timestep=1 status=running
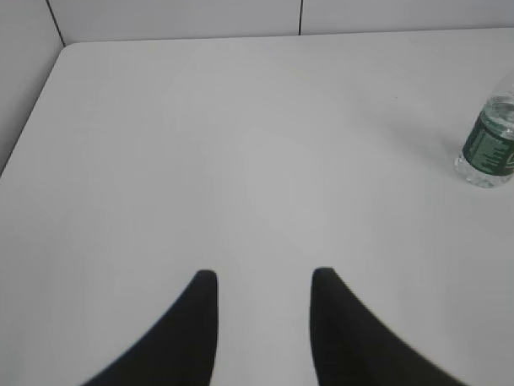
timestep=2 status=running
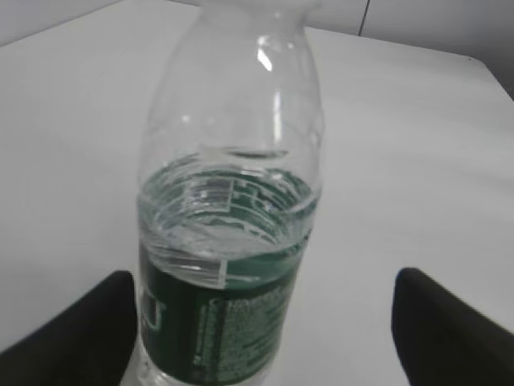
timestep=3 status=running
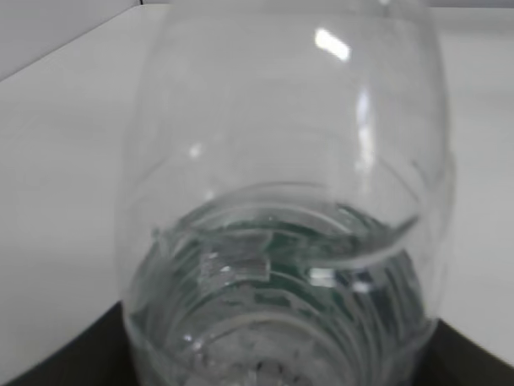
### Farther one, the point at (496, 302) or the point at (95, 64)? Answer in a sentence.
The point at (95, 64) is the more distant one.

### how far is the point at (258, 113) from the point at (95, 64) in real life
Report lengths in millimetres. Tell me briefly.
Roughly 220 mm.

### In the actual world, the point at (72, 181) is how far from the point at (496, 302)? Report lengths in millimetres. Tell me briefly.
~253 mm

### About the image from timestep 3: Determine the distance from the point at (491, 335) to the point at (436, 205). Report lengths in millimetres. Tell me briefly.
About 86 mm.

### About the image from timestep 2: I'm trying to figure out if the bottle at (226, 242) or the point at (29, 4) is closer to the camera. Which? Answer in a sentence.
The bottle at (226, 242) is nearer.

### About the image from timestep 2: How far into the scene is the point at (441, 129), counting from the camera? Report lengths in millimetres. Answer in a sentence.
It's roughly 425 mm from the lens.

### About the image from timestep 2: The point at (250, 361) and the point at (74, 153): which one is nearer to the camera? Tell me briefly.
Going with the point at (250, 361).

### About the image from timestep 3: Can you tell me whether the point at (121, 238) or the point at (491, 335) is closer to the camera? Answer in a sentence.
That's the point at (491, 335).

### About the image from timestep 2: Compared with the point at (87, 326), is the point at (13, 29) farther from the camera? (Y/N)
Y

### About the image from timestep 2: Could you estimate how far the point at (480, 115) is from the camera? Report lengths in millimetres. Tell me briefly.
Estimated at 468 mm.

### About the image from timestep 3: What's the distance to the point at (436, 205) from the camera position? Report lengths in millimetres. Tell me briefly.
Depth: 245 mm.

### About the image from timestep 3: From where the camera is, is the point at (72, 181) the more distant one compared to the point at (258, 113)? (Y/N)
N

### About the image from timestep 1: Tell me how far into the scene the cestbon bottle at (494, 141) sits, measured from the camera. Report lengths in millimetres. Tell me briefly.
Estimated at 433 mm.

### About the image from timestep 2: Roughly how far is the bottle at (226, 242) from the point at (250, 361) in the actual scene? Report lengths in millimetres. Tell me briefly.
Around 57 mm, point to point.

